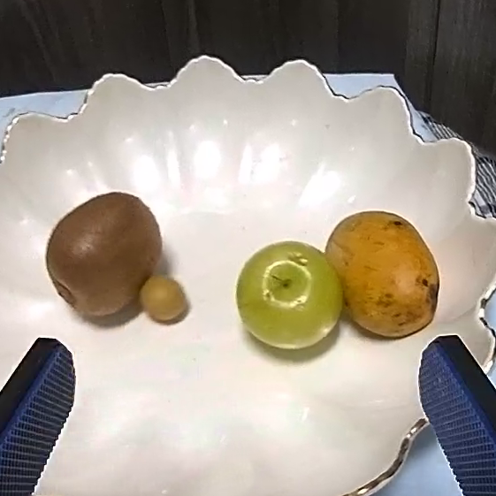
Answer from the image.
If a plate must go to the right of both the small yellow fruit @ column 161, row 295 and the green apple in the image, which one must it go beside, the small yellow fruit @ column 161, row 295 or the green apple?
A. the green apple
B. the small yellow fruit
A
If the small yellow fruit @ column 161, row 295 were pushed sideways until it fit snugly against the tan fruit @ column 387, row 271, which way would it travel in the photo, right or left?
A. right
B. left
A
